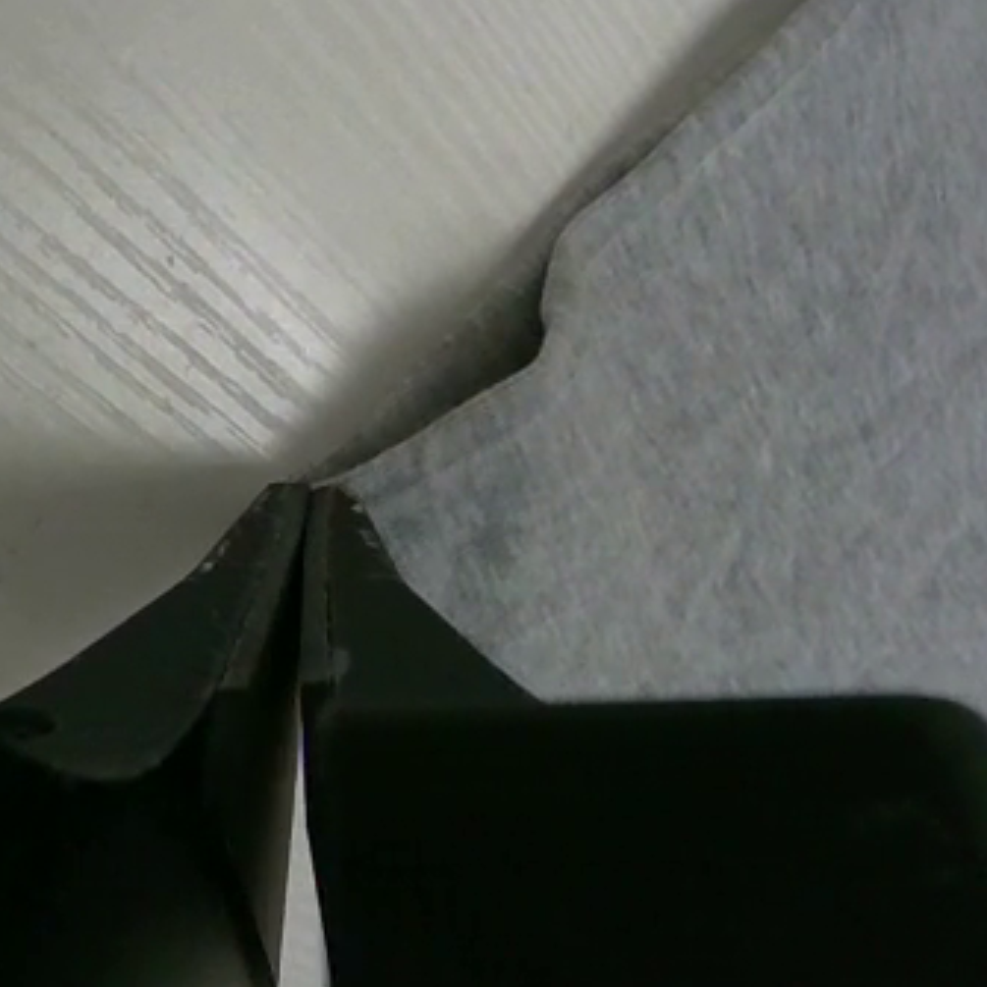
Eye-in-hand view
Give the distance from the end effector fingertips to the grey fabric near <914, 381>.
139 millimeters

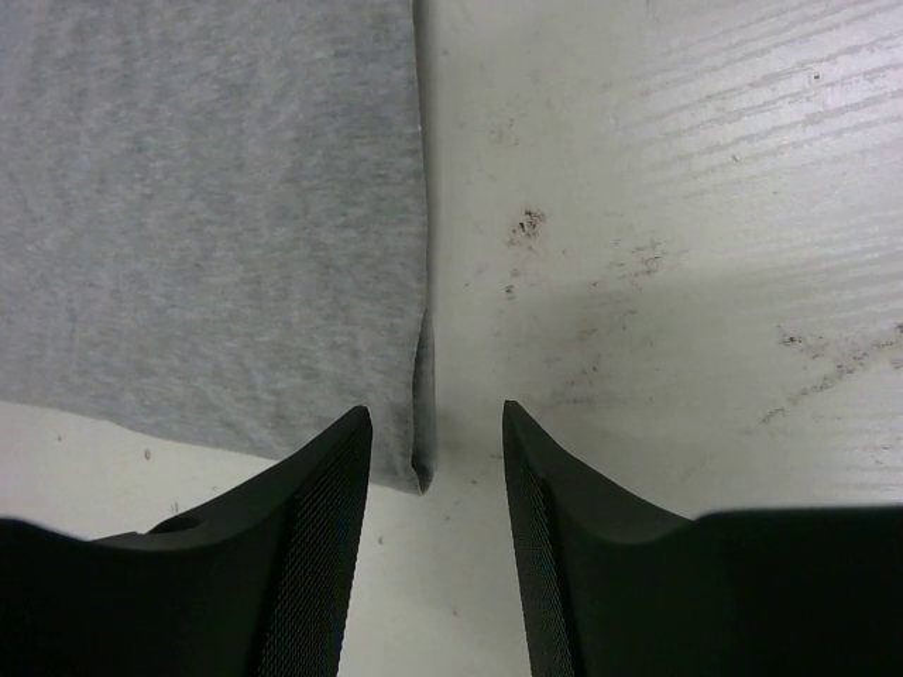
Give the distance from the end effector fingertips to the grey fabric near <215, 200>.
116 millimeters

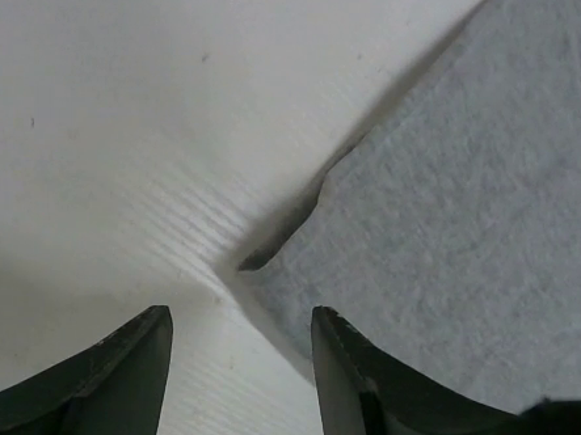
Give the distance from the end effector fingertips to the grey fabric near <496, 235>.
155 millimeters

